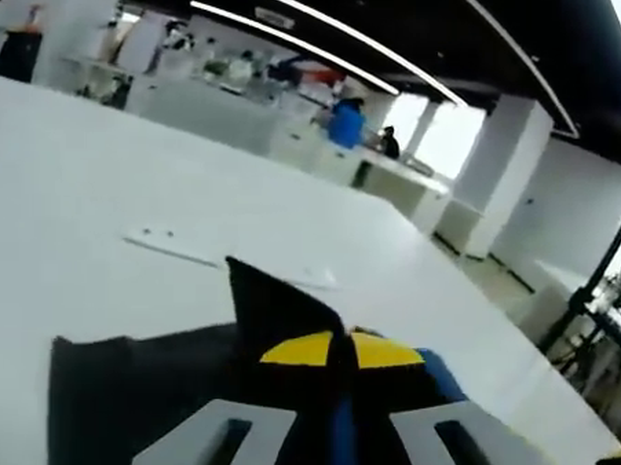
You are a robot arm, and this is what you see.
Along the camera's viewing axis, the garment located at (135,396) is 15.8 centimeters out.
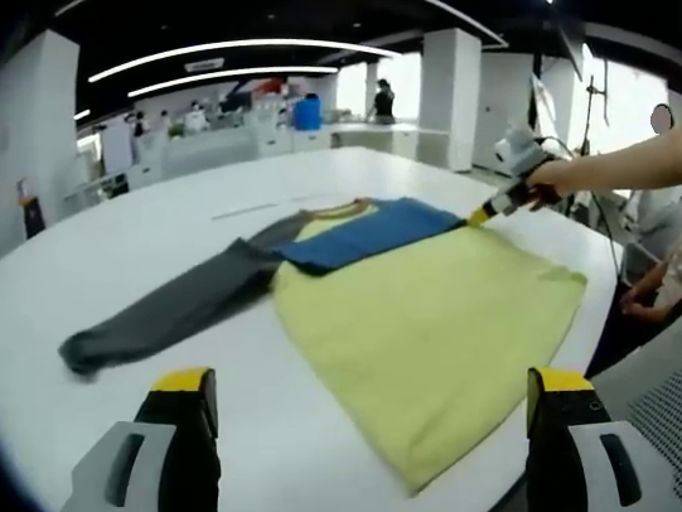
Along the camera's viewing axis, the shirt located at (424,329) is 23.6 centimeters out.
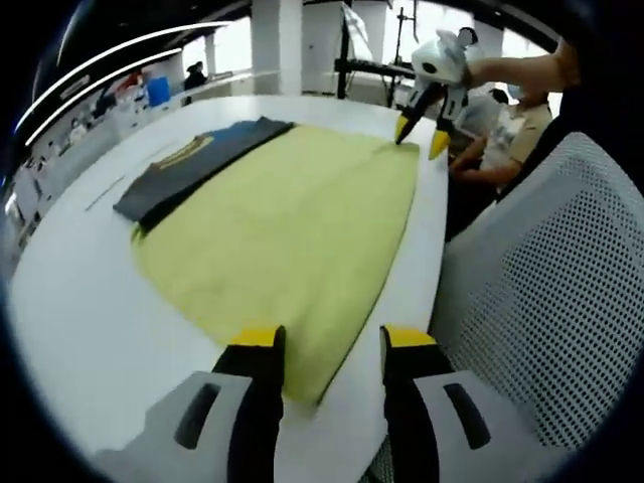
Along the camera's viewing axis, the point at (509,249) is 11.4 centimeters out.
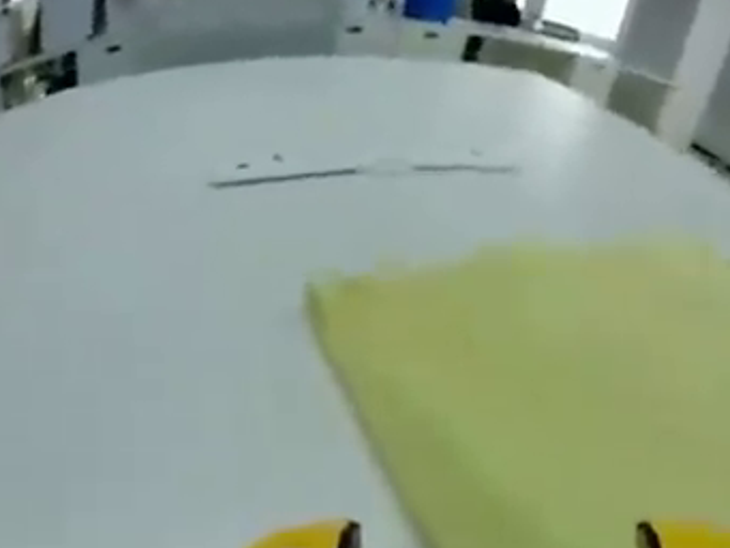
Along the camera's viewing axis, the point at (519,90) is 78.0 centimeters out.
